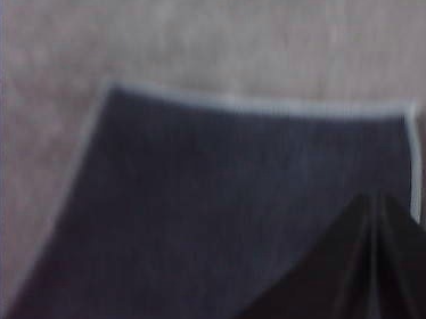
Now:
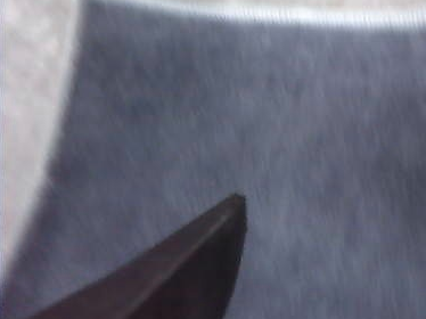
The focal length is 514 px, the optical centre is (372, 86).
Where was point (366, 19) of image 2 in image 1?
[339, 111]
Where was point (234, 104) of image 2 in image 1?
[231, 172]
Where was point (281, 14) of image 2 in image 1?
[272, 106]
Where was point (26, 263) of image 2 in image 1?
[24, 312]
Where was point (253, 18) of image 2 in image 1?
[248, 108]
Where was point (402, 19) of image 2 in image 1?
[367, 111]
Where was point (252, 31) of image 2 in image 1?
[247, 118]
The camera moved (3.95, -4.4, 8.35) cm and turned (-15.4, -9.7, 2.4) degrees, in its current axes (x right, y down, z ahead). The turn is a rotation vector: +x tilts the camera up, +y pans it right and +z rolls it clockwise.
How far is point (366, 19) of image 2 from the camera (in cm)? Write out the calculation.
Same point in image 1: (339, 111)
Lens distortion: small
Corrected for the turn = (339, 111) rotated by (15.4, 9.7, -2.4) degrees = (425, -30)
Disparity in x = 425 - 366 = 59 px
Pixels from centre = 425 - 372 = 53 px
Depth = (focal length * move right - pixels from centre * move ahead) / disparity = (514 * 3.95 - 53 * 8.35) / 59 = (2030.3 - 442.55) / 59 = 1587.75 / 59 = 26.9 cm
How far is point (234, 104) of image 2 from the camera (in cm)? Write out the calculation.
Same point in image 1: (231, 172)
Lens distortion: small
Corrected for the turn = (231, 172) rotated by (15.4, 9.7, -2.4) degrees = (323, 36)
Disparity in x = 323 - 234 = 89 px
Pixels from centre = 323 - 372 = -49 px
Depth = (focal length * move right - pixels from centre * move ahead) / disparity = (514 * 3.95 - (-49) * 8.35) / 89 = (2030.3 - (-409.15)) / 89 = 2439.45 / 89 = 27.4 cm
